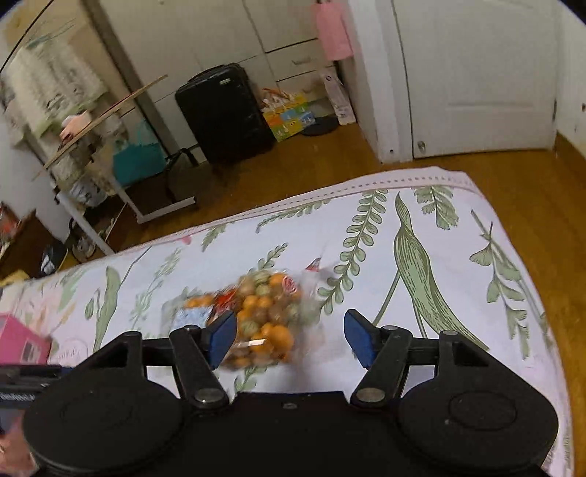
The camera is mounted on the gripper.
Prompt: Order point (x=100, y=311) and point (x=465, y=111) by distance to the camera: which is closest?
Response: point (x=100, y=311)

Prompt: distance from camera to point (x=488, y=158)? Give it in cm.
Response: 92.1

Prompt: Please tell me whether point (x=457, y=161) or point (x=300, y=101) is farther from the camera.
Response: point (x=300, y=101)

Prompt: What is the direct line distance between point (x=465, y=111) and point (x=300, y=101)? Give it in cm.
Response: 89.1

